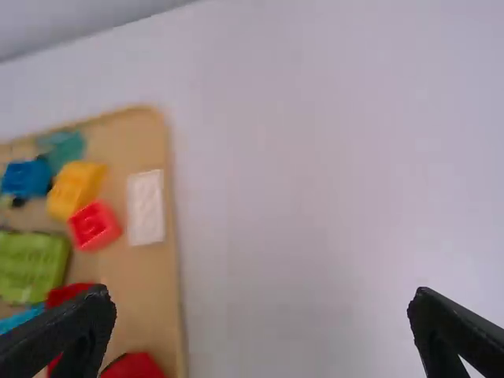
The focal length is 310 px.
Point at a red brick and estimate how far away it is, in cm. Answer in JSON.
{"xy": [95, 225], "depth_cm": 25.8}
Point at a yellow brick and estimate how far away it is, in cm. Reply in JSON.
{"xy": [75, 190], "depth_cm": 27.4}
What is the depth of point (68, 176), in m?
0.279
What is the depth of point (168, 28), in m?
0.343
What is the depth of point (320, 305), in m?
0.229
